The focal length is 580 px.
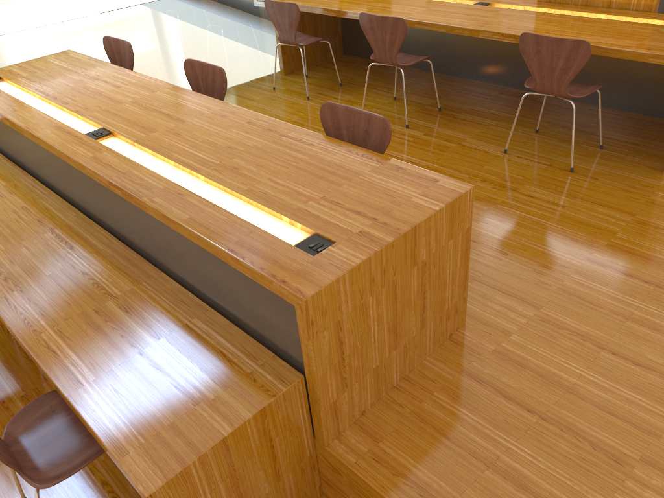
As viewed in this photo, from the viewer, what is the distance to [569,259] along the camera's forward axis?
2.50 m

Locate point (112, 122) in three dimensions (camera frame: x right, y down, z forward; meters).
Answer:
(-1.01, -0.58, 2.65)

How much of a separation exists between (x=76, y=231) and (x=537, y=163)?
2.43 metres

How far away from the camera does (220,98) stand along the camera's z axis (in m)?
3.00

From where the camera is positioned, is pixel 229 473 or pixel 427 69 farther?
pixel 427 69

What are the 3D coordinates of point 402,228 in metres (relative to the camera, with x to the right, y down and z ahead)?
(0.21, -0.06, 1.71)

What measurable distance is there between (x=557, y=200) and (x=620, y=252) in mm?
495

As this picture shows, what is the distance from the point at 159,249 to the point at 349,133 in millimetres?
886

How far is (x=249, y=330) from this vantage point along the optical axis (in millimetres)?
1859

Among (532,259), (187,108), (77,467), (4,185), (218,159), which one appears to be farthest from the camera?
(4,185)

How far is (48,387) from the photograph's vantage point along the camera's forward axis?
101 inches

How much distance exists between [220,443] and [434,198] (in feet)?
3.18

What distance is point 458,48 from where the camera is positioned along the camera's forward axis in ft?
14.6

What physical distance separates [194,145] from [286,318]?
3.42 feet

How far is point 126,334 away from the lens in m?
1.89

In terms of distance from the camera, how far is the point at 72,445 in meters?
1.83

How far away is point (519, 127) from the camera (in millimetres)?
3680

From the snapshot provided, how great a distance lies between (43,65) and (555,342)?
3348mm

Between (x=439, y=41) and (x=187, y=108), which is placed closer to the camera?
(x=187, y=108)

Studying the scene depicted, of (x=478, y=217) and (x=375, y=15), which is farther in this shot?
(x=375, y=15)

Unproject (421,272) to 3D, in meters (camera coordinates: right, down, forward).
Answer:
(0.29, 0.08, 1.84)

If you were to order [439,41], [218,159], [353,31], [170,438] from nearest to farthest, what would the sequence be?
[170,438] → [218,159] → [439,41] → [353,31]

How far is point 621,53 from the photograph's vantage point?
292cm
